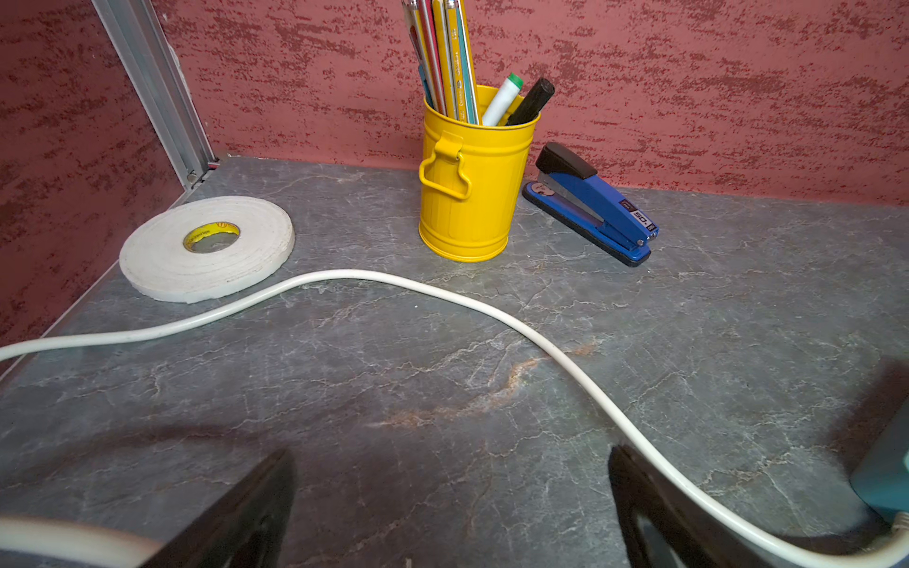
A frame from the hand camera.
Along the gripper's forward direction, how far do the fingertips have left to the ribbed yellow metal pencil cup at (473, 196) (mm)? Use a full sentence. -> To be level with the ribbed yellow metal pencil cup at (473, 196), the gripper must still advance 192 mm.
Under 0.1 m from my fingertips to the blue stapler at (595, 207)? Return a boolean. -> False
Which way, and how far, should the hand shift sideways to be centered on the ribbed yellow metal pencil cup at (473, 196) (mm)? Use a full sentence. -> Relative to the jaws, the side-to-side position of the ribbed yellow metal pencil cup at (473, 196) is 18 mm right.
